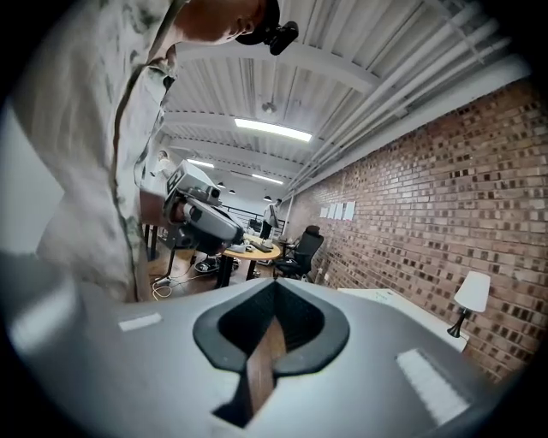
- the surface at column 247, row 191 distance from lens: 502 centimeters
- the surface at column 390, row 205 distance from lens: 107 centimeters
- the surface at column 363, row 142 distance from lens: 166 centimeters
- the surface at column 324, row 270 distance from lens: 203 centimeters
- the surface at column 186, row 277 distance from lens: 146 centimeters
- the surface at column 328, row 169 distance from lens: 289 centimeters
